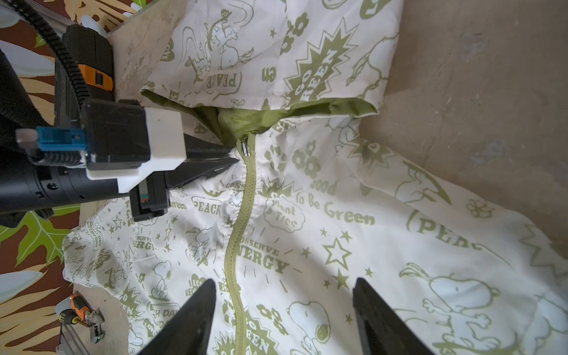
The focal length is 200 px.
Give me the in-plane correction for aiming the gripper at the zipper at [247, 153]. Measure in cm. Left: 3.9 centimeters, then up: 1.3 centimeters.
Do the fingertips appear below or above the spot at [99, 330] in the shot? Above.
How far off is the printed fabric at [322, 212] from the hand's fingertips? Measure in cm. 8.0 centimeters.
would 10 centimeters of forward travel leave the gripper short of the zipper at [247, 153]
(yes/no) Yes.
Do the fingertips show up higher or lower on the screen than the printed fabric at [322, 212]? Lower.
